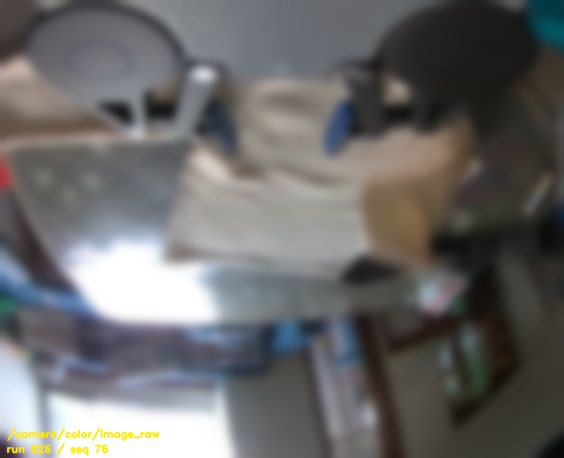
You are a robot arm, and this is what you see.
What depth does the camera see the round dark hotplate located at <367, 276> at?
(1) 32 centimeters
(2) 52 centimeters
(2) 52 centimeters
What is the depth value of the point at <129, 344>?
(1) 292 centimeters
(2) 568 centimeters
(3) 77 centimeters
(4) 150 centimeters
(4) 150 centimeters
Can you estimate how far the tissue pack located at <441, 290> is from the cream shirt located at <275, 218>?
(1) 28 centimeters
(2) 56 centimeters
(2) 56 centimeters
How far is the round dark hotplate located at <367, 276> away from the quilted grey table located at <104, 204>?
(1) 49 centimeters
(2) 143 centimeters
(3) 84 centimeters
(1) 49 centimeters
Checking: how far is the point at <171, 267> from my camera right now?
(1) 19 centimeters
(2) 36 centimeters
(2) 36 centimeters
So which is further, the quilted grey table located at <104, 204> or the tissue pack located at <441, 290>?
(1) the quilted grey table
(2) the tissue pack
(2) the tissue pack
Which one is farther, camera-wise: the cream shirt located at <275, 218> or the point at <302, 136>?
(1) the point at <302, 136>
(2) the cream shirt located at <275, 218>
(2) the cream shirt located at <275, 218>
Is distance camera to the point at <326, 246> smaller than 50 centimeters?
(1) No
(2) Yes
(2) Yes
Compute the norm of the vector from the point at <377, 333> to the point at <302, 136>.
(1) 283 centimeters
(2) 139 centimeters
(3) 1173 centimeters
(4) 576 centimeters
(1) 283 centimeters
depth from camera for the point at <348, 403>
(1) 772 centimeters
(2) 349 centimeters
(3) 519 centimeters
(2) 349 centimeters
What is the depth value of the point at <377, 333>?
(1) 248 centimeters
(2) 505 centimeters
(1) 248 centimeters
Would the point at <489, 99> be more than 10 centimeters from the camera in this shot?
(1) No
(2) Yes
(2) Yes
